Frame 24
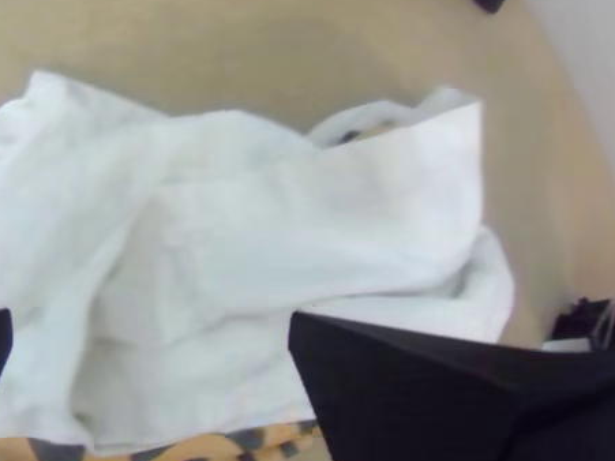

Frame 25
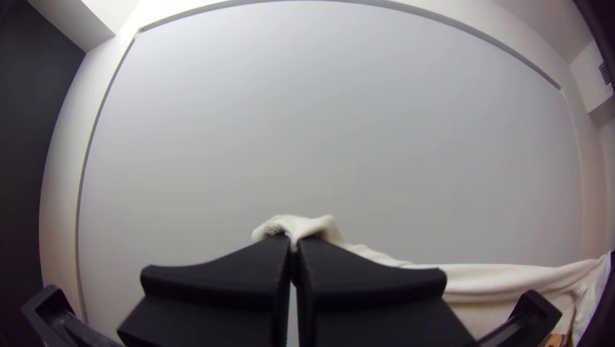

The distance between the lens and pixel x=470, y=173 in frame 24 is 258 millimeters.
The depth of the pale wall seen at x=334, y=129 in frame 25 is 388 millimeters.
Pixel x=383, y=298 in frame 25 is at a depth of 39 millimeters.
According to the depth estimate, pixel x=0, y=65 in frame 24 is 221 millimeters from the camera.
